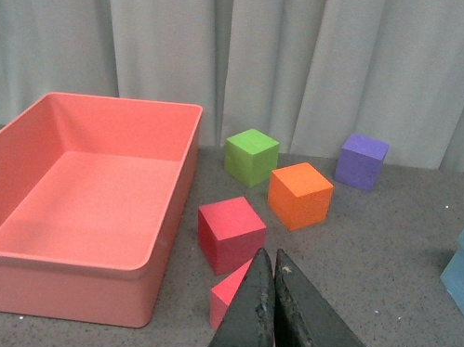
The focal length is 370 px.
Would the purple cube @ (363,156) sit on the left once the photo is rotated through 180 degrees?
yes

If this photo were mirrored left to right, would the purple cube @ (363,156) end up on the right half?
no

